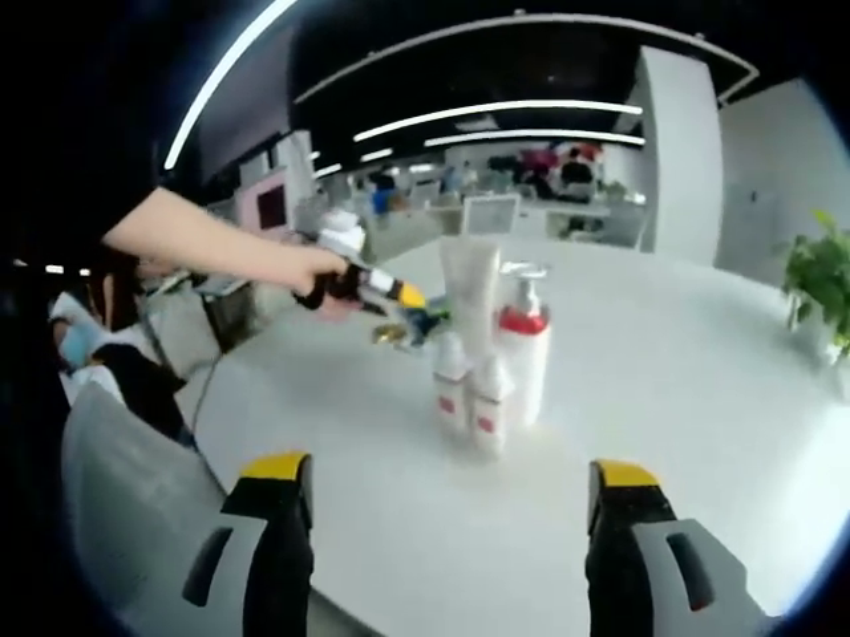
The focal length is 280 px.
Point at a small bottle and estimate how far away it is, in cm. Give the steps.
Position in the image: (492, 378)
Edge pixels: (473, 403), (508, 405)
Apparent size = √((508 - 473)² + (405 - 403)²) = 35 px
Real size ≈ 2.7 cm
Distance = focal length · real size / apparent size = 280 · 2.7 / 35 = 21.6 cm
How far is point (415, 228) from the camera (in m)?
2.748
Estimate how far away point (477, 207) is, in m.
1.720
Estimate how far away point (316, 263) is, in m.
0.332
